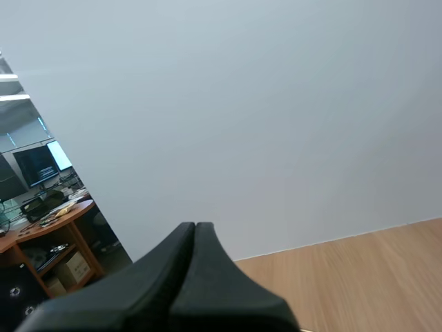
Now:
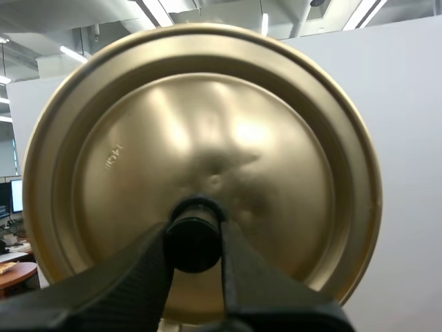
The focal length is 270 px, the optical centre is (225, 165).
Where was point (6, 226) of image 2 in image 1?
[59, 182]
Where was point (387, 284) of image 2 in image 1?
[428, 19]
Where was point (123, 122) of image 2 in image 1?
out of view
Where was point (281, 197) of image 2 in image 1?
out of view
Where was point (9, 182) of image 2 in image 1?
[45, 145]
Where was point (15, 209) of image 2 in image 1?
[61, 167]
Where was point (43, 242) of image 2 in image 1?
out of view
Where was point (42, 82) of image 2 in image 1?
out of view
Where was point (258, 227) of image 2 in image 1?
out of view
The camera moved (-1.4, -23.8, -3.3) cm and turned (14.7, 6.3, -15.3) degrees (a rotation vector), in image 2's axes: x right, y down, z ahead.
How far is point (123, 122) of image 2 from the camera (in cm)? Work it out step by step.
In image 1: out of view, so can't triangulate
Estimated depth ≈ 14.4 cm
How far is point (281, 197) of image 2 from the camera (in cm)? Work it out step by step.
In image 1: out of view, so can't triangulate
Estimated depth ≈ 14.8 cm
